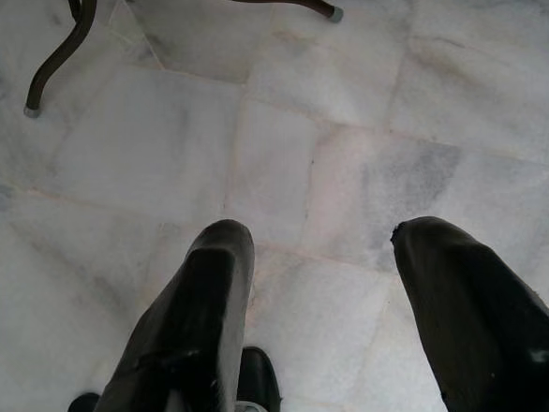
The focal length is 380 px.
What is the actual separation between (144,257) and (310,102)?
0.424 meters

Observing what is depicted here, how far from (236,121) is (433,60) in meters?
0.401

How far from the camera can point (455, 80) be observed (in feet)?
2.346

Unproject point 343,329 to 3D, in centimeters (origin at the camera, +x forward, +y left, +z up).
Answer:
(63.1, -11.6, -20.7)

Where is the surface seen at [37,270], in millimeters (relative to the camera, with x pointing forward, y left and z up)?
(682, 438, -119)

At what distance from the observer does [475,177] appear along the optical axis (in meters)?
0.673

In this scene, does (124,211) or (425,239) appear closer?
(425,239)

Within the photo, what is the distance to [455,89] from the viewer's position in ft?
2.331

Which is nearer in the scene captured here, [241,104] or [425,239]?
[425,239]

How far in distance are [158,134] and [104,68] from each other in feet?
0.694

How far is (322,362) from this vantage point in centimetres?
62.3

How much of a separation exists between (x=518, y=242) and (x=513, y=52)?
377 mm

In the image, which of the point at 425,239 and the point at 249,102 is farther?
the point at 249,102

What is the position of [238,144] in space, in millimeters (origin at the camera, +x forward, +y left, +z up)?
(708, 69, 116)

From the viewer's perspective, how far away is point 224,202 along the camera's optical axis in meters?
0.687

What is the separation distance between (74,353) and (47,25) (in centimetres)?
70.3

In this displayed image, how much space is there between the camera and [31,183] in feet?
2.353

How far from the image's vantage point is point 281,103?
0.720 m

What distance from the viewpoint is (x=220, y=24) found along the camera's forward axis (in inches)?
30.79

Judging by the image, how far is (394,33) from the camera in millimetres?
740

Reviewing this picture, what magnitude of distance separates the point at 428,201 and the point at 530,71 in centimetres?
33.7
